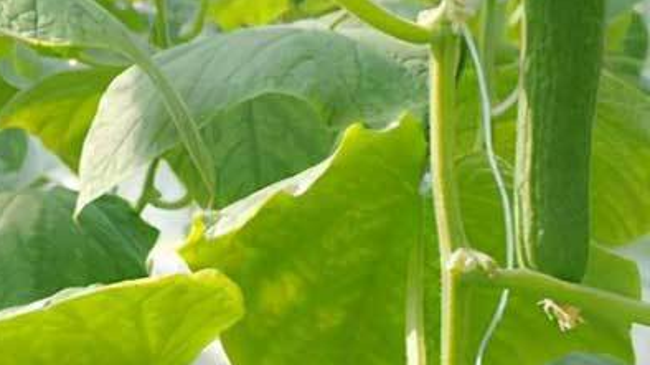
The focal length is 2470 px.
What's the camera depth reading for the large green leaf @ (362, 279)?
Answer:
In camera coordinates, the large green leaf @ (362, 279) has a depth of 1237 mm.
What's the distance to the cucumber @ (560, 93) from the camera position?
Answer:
From the look of it, the cucumber @ (560, 93) is 970 mm from the camera.
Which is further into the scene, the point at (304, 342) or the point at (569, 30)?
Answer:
Depth comparison of the point at (304, 342) and the point at (569, 30): the farther is the point at (304, 342).
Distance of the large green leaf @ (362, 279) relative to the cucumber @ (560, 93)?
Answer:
distance from the cucumber @ (560, 93) to the large green leaf @ (362, 279) is roughly 288 mm
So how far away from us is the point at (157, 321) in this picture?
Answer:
Along the camera's viewing axis, the point at (157, 321) is 1058 mm out.
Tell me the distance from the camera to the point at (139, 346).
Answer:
The z-distance from the camera to the point at (139, 346) is 1080 mm.
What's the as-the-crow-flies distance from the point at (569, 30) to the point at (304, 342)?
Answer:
The real-world distance between the point at (569, 30) and the point at (304, 342) is approximately 328 mm.
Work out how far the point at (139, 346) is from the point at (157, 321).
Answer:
In the real scene, the point at (139, 346) and the point at (157, 321) are separated by 26 mm, point to point.
